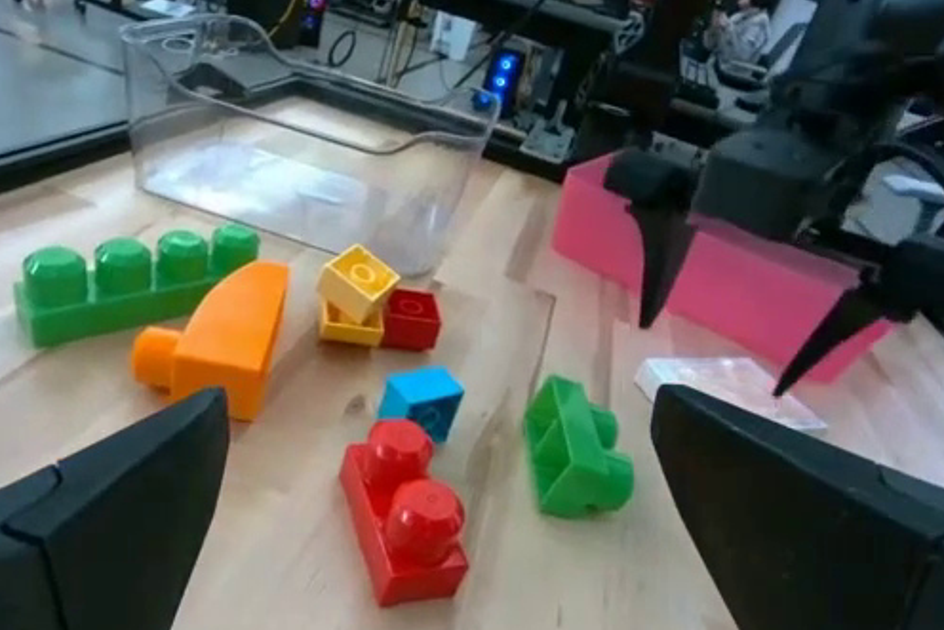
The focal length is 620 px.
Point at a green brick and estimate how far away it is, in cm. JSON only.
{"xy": [75, 303], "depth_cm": 29.1}
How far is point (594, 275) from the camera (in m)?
0.509
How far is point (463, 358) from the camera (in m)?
0.360
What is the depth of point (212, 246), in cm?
34.2
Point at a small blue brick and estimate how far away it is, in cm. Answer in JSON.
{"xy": [421, 398], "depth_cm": 27.1}
